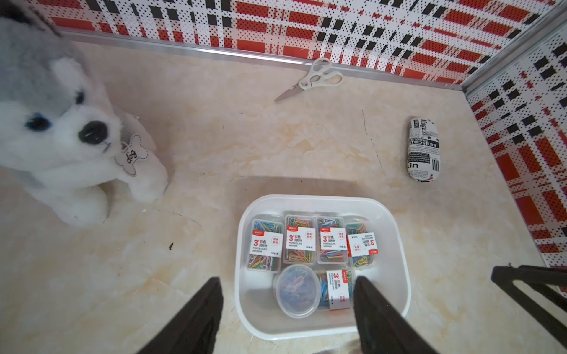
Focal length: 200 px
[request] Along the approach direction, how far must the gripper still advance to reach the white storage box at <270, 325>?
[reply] 8.1 cm
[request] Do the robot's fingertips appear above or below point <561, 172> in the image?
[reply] below
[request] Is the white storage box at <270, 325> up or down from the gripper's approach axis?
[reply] down
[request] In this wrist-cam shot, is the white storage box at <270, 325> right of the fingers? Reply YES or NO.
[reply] NO
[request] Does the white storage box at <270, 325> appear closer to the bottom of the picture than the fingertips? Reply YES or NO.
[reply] YES
